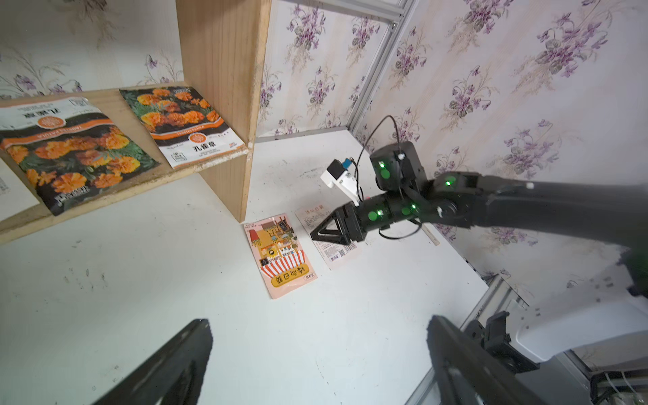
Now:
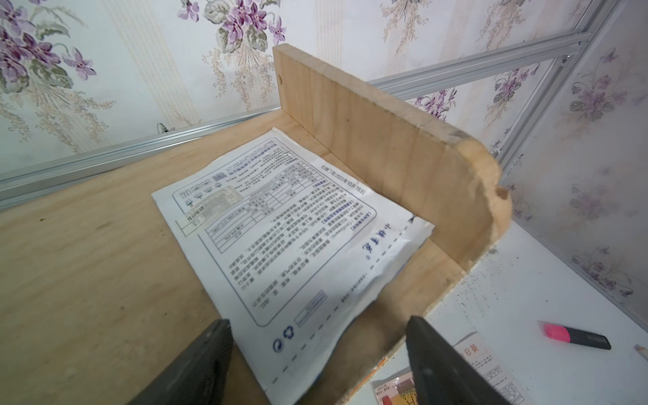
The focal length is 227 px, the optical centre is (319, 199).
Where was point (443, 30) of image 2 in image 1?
out of view
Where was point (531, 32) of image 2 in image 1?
out of view
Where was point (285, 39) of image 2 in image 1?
out of view
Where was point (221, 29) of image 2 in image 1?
out of view
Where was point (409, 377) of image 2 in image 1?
[272, 220]
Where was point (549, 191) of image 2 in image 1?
[383, 127]
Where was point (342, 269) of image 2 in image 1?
out of view
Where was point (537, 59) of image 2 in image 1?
[377, 16]
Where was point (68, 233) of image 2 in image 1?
out of view
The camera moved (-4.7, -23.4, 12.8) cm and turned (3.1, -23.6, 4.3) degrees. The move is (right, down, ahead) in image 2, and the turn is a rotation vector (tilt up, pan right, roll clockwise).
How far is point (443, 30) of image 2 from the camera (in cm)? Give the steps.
Match in image 1: out of view, so can't triangulate
Depth ≈ 37.1 cm
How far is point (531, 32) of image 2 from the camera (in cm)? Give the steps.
Match in image 1: out of view, so can't triangulate
Depth ≈ 43.9 cm
